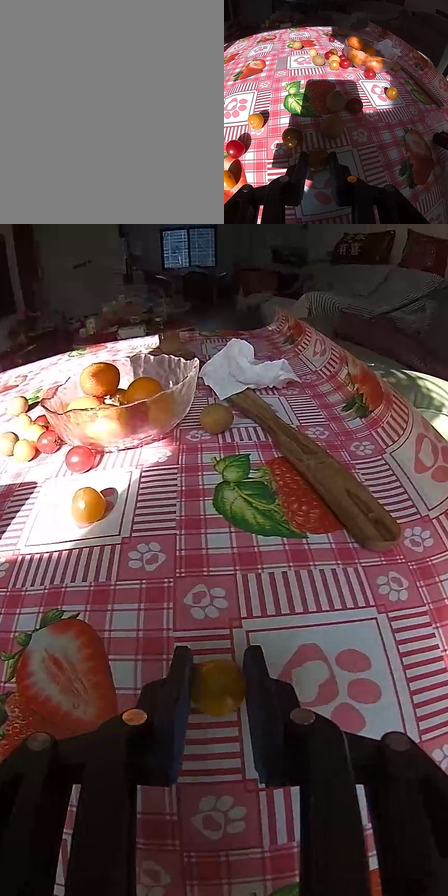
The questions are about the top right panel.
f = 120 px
Q: Depth order question: does the amber tomato at (317, 159) come after the surface at (344, 94) going away from the camera? Return a boolean.
A: False
Q: Give the depth of the surface at (327, 50) relative to the camera.
A: About 0.300 meters
Q: Work out how far the amber tomato at (317, 159) is from the surface at (324, 185).
A: About 0.029 meters
Q: I want to know how far the surface at (331, 48) is from the camera.
A: About 0.317 meters
Q: Which one is more distant from the lens: the surface at (378, 71) or the surface at (324, 185)?
A: The surface at (378, 71)
